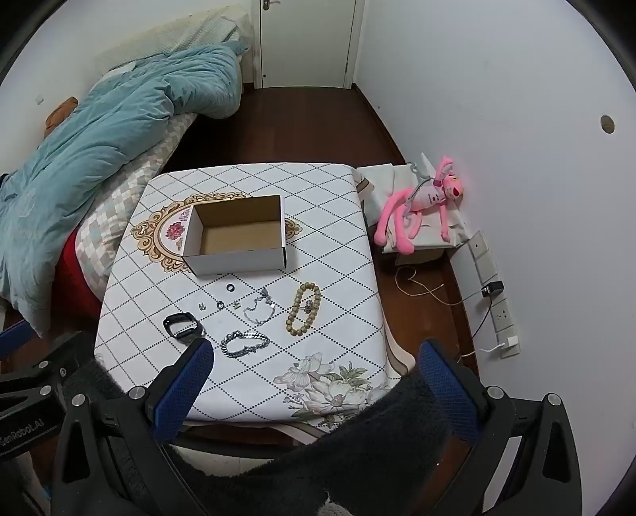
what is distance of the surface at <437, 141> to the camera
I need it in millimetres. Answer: 859mm
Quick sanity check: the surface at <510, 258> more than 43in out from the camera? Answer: nope
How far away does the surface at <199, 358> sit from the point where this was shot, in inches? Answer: 3.7in
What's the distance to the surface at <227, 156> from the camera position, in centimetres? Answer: 126.4cm
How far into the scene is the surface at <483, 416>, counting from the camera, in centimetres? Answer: 5.5cm
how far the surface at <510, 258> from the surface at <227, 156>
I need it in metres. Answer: 1.450m
